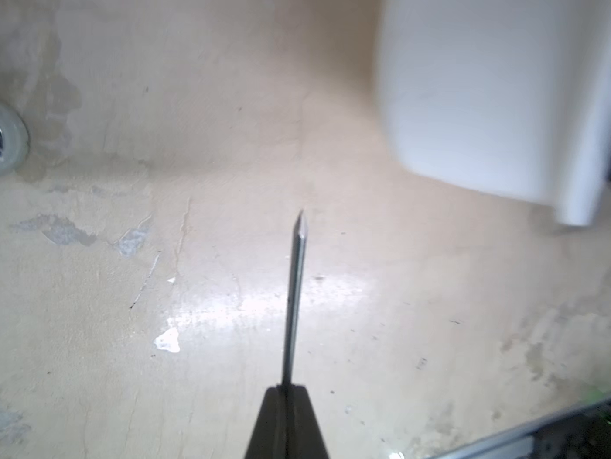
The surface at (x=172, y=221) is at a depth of 0.180m.
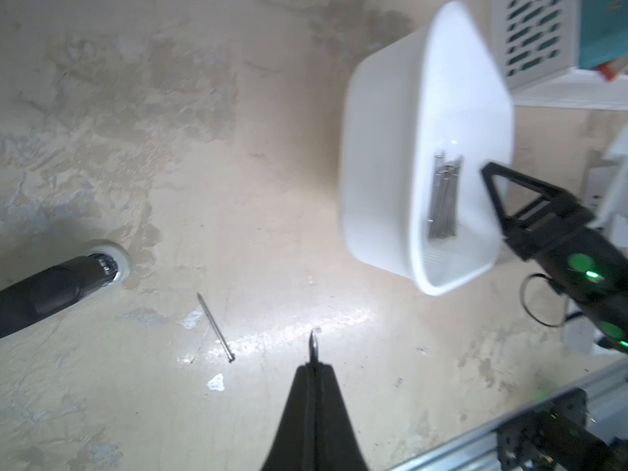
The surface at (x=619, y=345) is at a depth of 0.236m.
